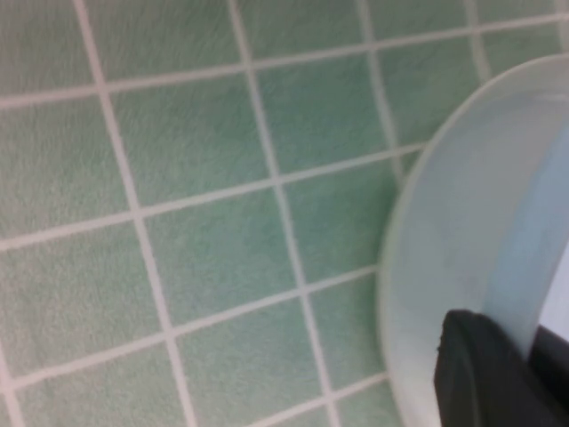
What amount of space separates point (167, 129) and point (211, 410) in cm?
10.3

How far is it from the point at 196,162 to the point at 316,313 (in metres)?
0.073

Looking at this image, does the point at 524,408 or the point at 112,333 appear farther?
the point at 112,333

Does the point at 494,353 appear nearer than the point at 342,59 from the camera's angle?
Yes

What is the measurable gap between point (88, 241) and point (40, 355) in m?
0.041

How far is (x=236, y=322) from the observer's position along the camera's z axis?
0.200 m

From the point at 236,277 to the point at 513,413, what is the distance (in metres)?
0.134

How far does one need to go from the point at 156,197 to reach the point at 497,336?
0.129 meters

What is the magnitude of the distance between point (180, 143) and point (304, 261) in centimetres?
6.4

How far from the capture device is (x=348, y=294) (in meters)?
0.212

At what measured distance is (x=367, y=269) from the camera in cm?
21.4

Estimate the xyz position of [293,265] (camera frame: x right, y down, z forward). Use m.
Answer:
(0.003, 0.018, 0.206)

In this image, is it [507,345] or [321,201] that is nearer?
[507,345]

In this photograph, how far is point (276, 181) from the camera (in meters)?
0.205

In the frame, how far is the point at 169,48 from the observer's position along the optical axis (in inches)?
7.68

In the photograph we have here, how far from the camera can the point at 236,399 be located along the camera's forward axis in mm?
200

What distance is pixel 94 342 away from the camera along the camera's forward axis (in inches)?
7.38

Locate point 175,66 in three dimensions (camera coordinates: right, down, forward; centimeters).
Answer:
(-4.0, -5.5, 19.5)

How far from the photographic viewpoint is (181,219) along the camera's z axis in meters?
0.195

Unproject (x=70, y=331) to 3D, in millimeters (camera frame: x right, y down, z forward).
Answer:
(-74, 39, 185)

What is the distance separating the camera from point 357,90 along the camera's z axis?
0.215 m
